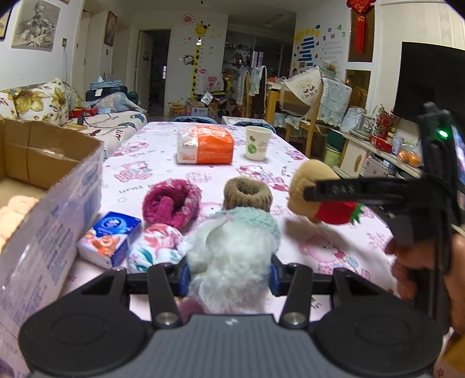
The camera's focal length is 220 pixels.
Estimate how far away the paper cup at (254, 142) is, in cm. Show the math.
Real span ≈ 5.7 cm
Endpoints: (245, 142), (268, 144)
Span in the image = √((268 − 245)² + (144 − 142)²) = 23 px
Depth = focal length × real span ÷ span in the image = 220 × 5.7 ÷ 23 = 54.5 cm
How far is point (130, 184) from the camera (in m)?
0.355
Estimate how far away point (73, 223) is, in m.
0.166
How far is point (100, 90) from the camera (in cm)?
146.2
